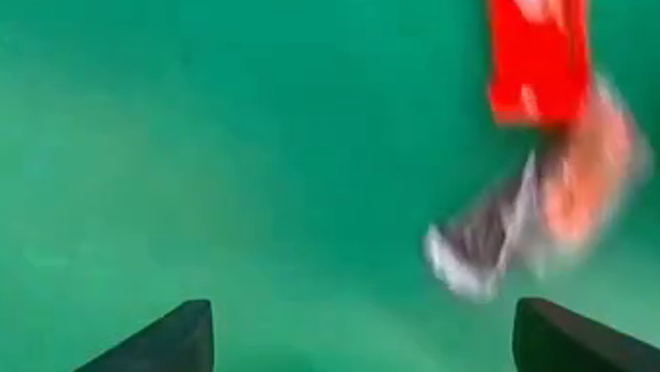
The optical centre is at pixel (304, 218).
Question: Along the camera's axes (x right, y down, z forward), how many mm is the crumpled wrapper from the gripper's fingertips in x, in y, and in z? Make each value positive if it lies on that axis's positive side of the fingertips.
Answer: (72, -23, 127)

